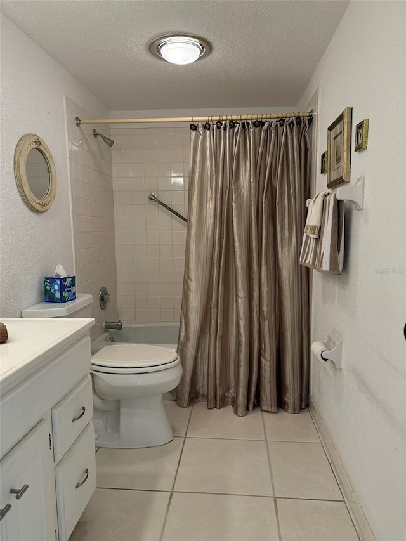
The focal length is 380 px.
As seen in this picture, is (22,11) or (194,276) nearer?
(22,11)

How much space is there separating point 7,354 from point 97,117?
6.87 ft

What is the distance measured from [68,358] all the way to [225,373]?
4.55ft

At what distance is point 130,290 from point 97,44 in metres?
1.78

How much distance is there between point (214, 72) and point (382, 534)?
226cm

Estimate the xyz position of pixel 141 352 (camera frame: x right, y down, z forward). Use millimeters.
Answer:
(-336, 450, 2113)

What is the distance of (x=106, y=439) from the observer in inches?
80.2

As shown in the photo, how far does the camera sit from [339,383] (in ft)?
5.57

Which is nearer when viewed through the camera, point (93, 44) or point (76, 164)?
point (93, 44)

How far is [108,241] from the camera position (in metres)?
2.93

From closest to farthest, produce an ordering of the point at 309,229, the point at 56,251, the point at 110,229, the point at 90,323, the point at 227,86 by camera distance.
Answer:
the point at 90,323 < the point at 309,229 < the point at 56,251 < the point at 227,86 < the point at 110,229

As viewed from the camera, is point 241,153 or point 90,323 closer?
point 90,323

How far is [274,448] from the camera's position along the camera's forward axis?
6.46 feet

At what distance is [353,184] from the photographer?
4.94ft

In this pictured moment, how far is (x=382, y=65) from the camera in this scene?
121cm

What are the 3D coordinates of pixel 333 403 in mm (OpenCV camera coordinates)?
(614, 621, 1802)

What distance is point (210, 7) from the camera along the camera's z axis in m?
1.58

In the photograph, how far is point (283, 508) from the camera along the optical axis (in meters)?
1.55

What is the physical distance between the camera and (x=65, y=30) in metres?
1.75

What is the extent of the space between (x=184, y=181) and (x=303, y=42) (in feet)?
4.53

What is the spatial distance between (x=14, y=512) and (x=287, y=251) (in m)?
1.78

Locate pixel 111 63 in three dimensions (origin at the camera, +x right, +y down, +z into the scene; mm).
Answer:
(-498, -1124, 2090)

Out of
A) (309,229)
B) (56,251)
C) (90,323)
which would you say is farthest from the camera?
(56,251)
